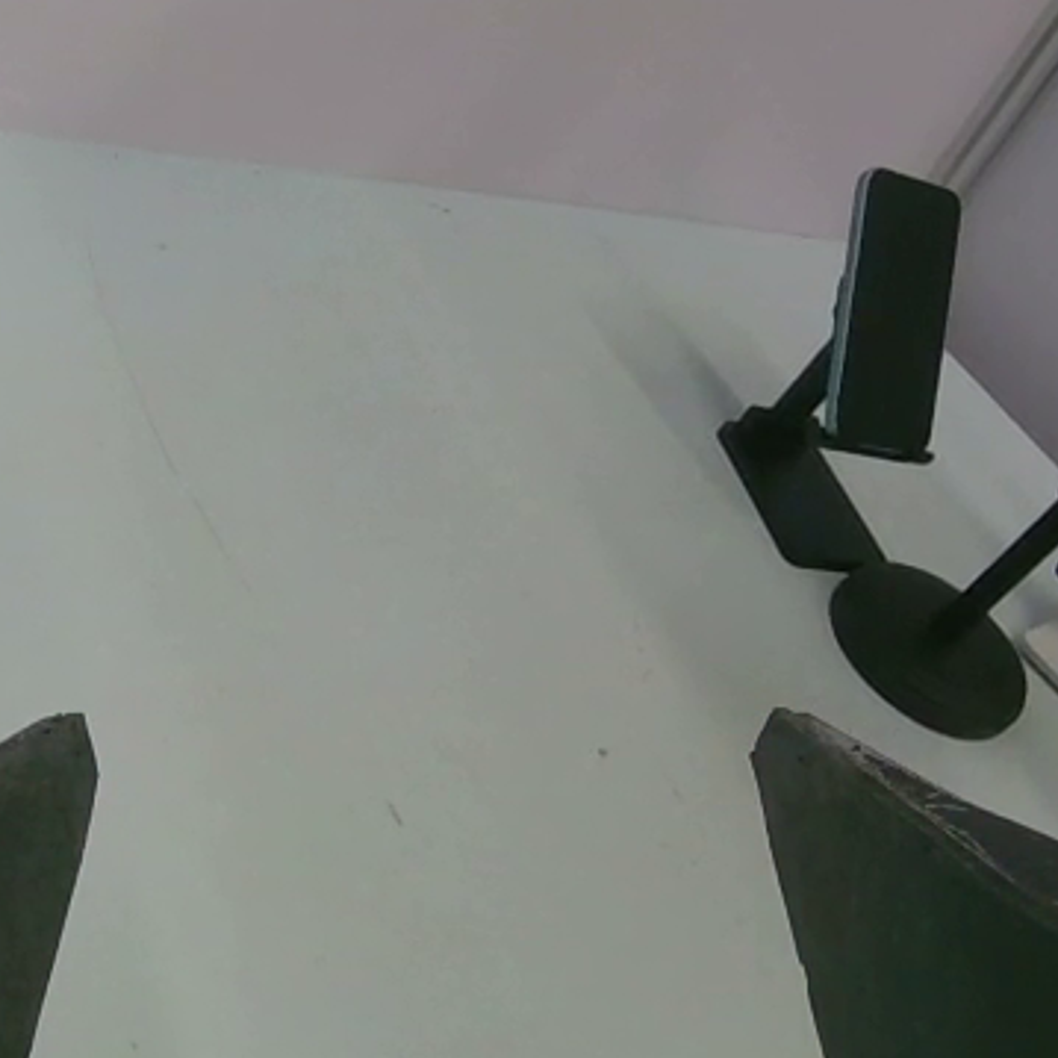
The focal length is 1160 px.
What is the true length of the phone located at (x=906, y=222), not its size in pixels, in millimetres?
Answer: 147
